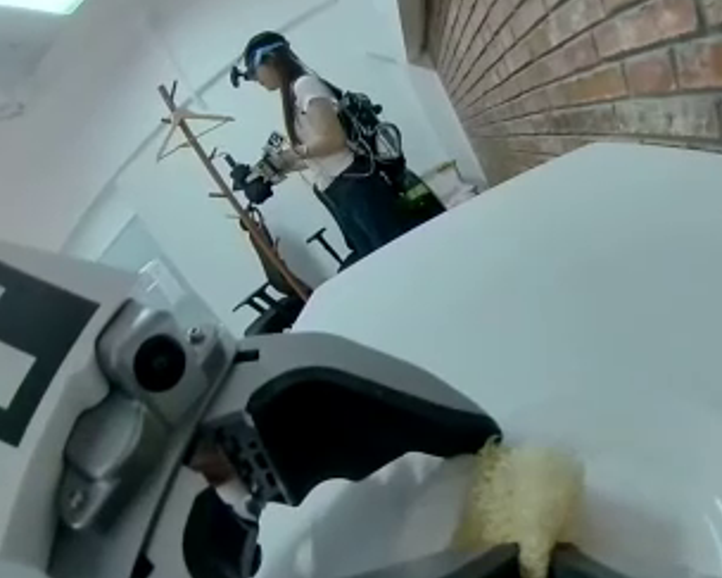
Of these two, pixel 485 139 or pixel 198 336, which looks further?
pixel 485 139

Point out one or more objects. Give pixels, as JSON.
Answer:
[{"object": "person", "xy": [319, 146]}, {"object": "sponge", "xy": [521, 503]}]

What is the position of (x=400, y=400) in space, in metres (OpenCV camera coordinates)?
(0.013, 0.041, 0.130)

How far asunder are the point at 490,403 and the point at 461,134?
8.533 ft

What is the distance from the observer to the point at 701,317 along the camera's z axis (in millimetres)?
121

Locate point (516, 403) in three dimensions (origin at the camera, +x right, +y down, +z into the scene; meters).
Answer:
(0.075, 0.057, 0.162)

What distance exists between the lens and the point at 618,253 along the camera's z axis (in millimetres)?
216

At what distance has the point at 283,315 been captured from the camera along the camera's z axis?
268.5 cm

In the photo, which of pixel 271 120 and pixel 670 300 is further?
pixel 271 120

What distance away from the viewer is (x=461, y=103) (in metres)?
1.94

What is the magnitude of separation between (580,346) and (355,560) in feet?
0.52

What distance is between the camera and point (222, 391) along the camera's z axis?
13.8 cm

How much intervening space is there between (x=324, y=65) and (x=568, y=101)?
2488 mm

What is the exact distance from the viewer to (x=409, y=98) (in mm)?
2588

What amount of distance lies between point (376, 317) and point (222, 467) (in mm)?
261

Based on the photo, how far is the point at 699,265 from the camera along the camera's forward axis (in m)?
0.15

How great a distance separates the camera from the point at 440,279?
0.38m
